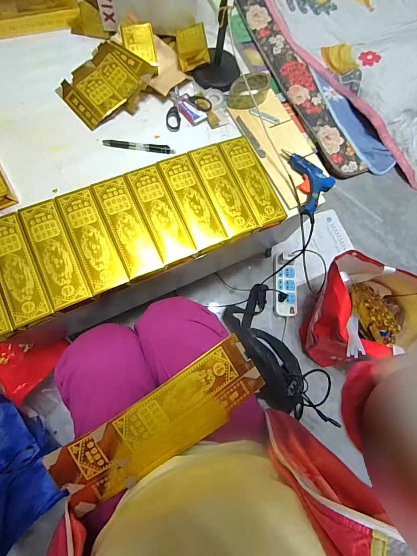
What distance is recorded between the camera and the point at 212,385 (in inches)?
17.48

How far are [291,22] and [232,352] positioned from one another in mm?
1336

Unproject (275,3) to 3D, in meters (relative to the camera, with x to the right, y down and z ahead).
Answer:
(0.262, -1.077, 1.141)

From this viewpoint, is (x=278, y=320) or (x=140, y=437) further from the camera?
(x=278, y=320)

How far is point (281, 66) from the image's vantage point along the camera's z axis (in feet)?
3.623

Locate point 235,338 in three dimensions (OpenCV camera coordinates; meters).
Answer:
(0.043, 0.096, 0.458)

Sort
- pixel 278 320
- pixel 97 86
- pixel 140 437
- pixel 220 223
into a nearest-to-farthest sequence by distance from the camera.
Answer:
pixel 140 437 → pixel 220 223 → pixel 97 86 → pixel 278 320

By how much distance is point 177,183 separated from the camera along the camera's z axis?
21.85 inches

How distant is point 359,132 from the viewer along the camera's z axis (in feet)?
3.475

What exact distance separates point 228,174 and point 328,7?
113.8cm

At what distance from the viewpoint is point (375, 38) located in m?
1.076

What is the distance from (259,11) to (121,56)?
2.897ft

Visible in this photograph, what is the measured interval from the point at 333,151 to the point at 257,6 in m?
0.671

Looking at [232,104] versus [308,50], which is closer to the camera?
[232,104]

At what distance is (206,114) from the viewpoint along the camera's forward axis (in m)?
0.626

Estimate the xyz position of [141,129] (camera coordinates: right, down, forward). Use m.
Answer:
(-0.142, -0.313, 0.614)

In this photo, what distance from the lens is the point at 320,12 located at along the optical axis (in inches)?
45.36

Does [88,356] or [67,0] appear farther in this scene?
[67,0]

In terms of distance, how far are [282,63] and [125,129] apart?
84.2cm

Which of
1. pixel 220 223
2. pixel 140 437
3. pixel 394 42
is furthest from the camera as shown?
pixel 394 42

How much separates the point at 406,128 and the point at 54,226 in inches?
45.47

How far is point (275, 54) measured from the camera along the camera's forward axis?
1111 millimetres

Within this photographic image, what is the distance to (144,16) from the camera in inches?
23.89
